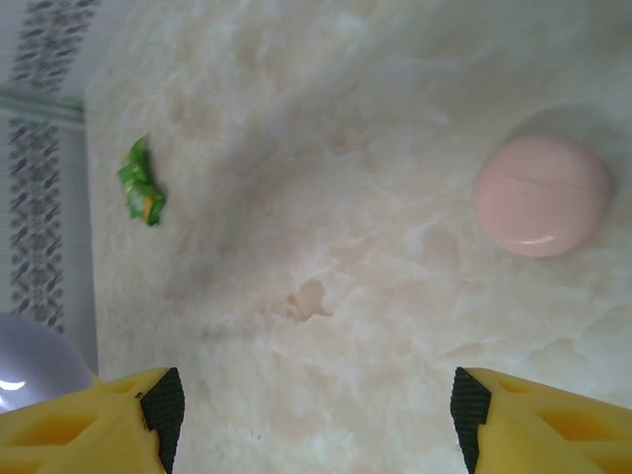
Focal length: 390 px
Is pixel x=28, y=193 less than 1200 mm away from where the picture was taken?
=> Yes
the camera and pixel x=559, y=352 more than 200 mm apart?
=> No
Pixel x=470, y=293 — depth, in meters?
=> About 0.188 m
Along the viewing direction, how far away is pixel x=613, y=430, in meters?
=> About 0.064 m
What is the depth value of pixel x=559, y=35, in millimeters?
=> About 162 mm
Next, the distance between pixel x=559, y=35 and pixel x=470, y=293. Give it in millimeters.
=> About 119 mm
